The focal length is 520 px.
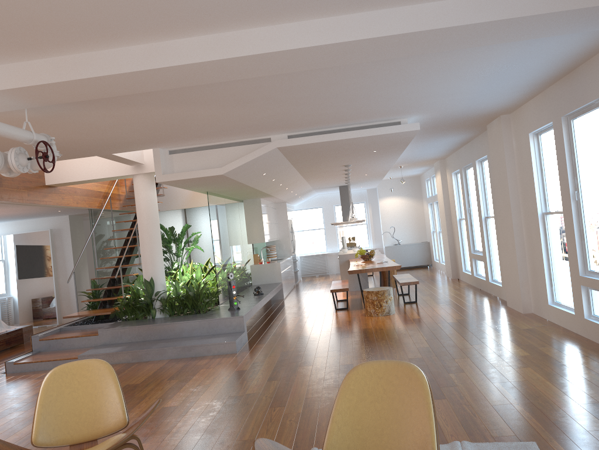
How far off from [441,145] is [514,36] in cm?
588

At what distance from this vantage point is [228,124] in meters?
5.79

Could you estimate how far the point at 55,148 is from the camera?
176 inches

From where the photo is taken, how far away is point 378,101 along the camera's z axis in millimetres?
5482

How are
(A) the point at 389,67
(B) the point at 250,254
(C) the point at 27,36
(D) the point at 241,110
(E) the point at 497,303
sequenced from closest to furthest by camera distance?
(C) the point at 27,36, (A) the point at 389,67, (D) the point at 241,110, (E) the point at 497,303, (B) the point at 250,254

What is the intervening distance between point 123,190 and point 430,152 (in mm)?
6324

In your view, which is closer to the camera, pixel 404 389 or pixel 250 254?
pixel 404 389

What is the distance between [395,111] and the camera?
6.08 m

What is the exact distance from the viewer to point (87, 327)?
7.91m

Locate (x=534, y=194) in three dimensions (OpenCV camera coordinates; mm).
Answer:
(2931, -376, 6474)

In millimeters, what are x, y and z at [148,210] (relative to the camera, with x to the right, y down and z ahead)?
(-2308, -219, 7918)

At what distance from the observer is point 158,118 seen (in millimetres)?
5161

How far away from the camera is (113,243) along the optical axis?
1038 cm

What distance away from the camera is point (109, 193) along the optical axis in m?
10.2

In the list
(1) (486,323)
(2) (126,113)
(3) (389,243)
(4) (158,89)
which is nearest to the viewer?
(4) (158,89)

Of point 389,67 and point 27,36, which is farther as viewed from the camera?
point 389,67

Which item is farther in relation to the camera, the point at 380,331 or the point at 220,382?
the point at 380,331

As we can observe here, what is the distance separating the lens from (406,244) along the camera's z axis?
15268 millimetres

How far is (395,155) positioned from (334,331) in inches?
127

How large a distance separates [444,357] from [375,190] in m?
11.2

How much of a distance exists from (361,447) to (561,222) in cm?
455

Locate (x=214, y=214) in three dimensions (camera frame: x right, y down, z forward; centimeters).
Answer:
(-146, -19, 890)

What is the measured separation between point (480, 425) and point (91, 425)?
2540 mm
